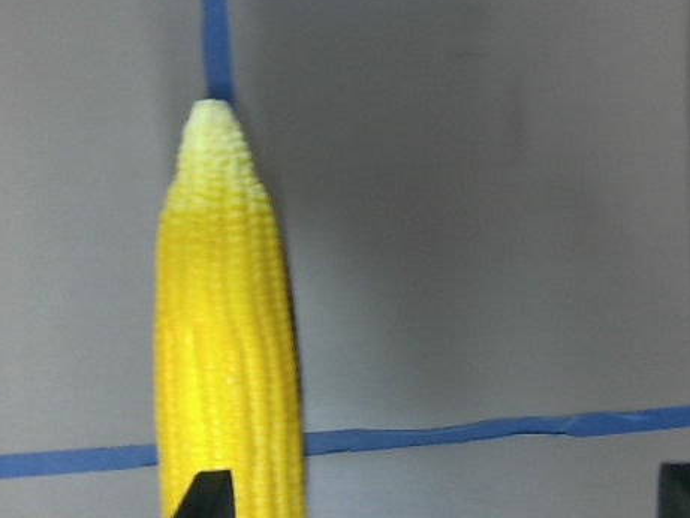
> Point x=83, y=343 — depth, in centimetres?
26.8 centimetres
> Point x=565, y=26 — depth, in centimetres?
24.9 centimetres
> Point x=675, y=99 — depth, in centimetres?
25.5 centimetres
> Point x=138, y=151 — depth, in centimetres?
25.5 centimetres
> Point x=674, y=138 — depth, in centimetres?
25.8 centimetres
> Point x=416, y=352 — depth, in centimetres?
27.2 centimetres
